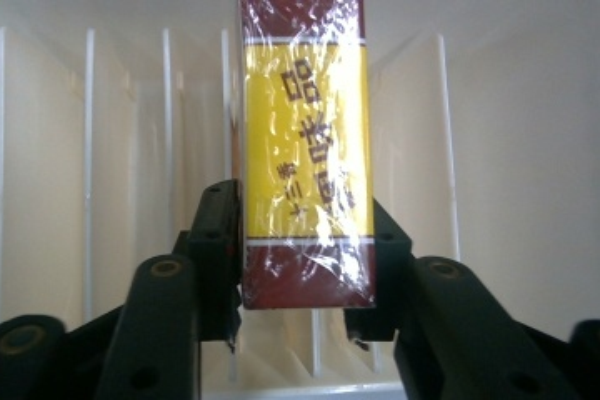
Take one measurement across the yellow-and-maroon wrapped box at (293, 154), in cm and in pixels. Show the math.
Physical span ≈ 2.5 cm
Edges: (245, 155), (370, 154)
Span in pixels = sqrt((370 - 245)^2 + (155 - 154)^2) = 125 px
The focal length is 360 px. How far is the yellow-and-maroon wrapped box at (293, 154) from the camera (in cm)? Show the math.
Distance = focal length * physical span / span in pixels = 360 * 2.5 / 125 = 7.2 cm
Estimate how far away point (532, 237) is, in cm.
13.7
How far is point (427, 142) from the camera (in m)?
0.176
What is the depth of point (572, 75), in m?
0.120
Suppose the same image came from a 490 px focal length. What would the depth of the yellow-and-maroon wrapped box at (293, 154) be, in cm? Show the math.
Distance = focal length * physical span / span in pixels = 490 * 2.5 / 125 = 9.8 cm
